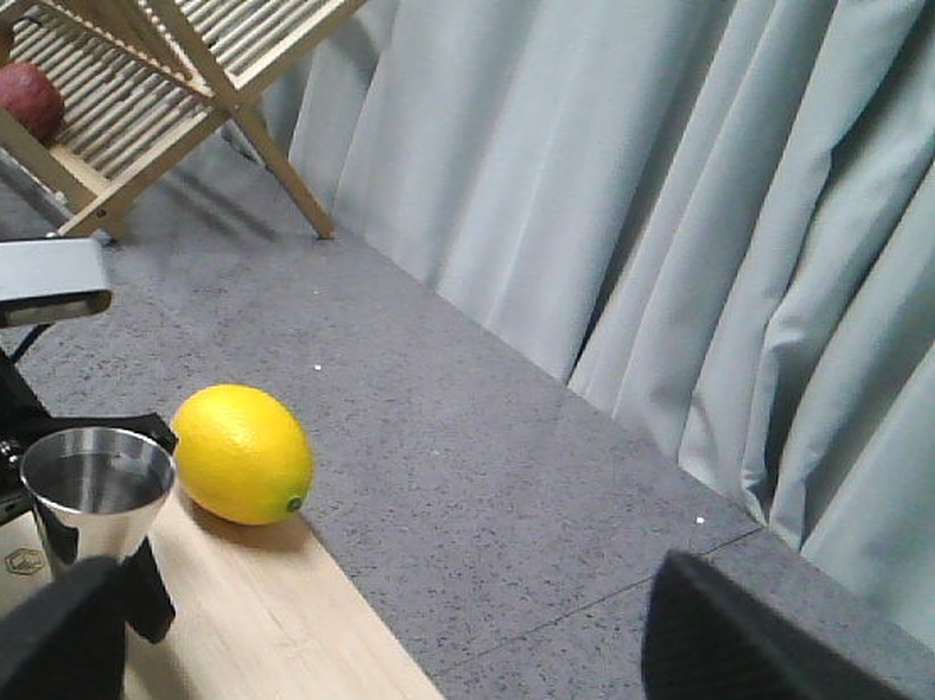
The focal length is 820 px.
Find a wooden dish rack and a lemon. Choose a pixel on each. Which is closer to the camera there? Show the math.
Wooden dish rack: at (144, 86), depth ≈ 80.9 cm
Lemon: at (245, 452), depth ≈ 39.8 cm
Compare the depths: 39.8 < 80.9
Closer to the camera: lemon
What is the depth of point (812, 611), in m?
0.533
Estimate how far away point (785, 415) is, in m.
0.583
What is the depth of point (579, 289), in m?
0.713
